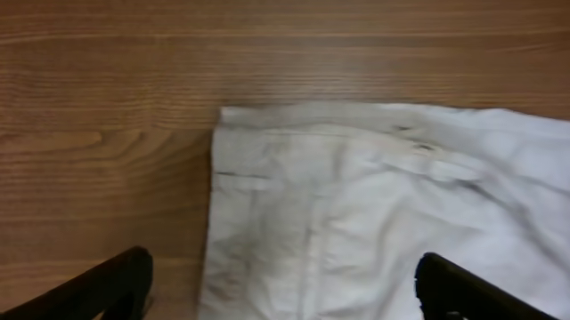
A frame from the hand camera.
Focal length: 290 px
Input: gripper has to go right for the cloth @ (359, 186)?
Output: yes
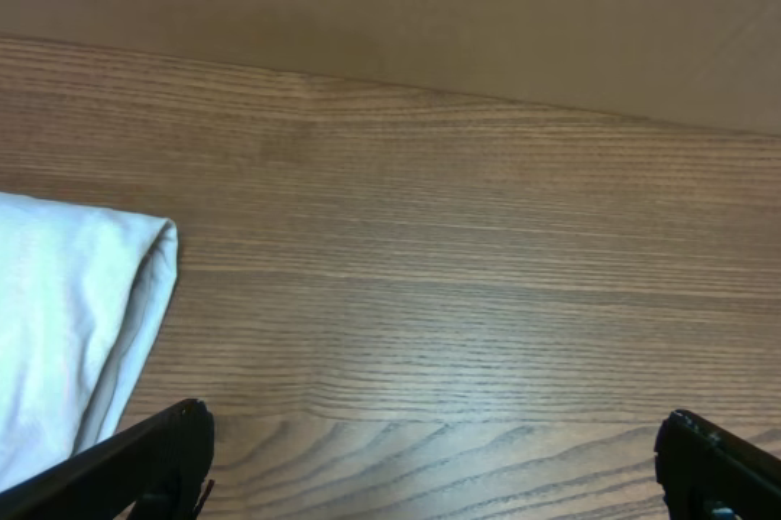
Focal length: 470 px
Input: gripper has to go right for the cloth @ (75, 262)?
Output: no
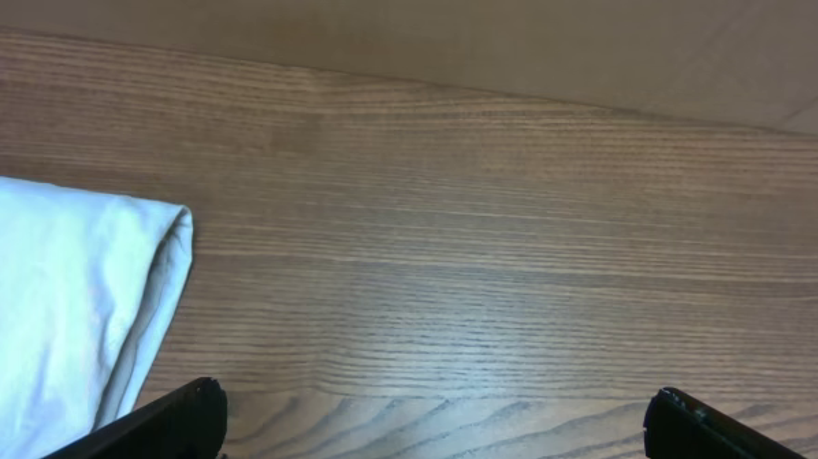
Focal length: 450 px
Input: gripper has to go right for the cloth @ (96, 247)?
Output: no
